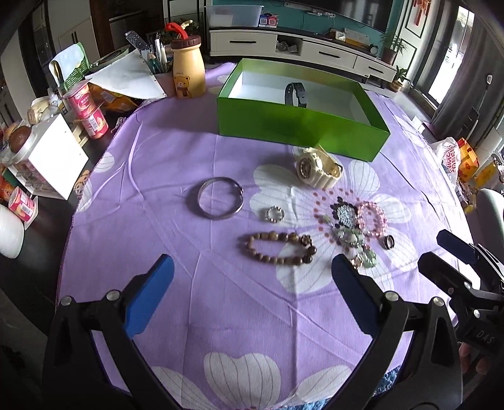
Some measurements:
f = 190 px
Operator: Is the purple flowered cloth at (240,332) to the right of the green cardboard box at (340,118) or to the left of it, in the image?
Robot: left
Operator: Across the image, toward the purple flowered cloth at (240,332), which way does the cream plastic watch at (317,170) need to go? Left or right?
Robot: left
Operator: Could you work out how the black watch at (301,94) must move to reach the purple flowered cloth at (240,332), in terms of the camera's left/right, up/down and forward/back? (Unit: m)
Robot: left 0.100 m, down 0.320 m, back 0.135 m
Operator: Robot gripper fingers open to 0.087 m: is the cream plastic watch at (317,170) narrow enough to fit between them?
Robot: yes
